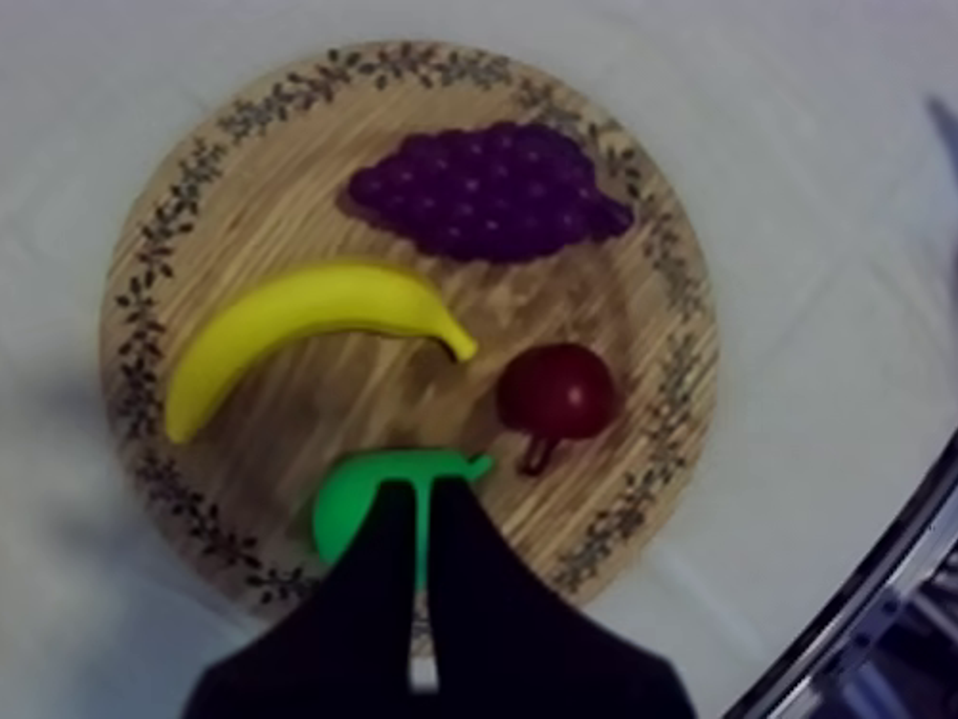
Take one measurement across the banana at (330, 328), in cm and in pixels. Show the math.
Actual size ≈ 14.1 cm
Endpoints: (173, 374), (439, 297)
Size in the image = √((439 − 173)² + (374 − 297)²) = 277 px
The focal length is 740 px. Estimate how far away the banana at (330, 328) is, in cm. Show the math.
Distance = focal length × actual size / size in the image = 740 × 14.1 / 277 = 37.7 cm
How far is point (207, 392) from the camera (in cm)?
35.9
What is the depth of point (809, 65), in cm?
41.6
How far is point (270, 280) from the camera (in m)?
0.362
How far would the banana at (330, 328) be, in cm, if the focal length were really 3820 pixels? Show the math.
Distance = focal length × actual size / size in the image = 3820 × 14.1 / 277 = 194.4 cm
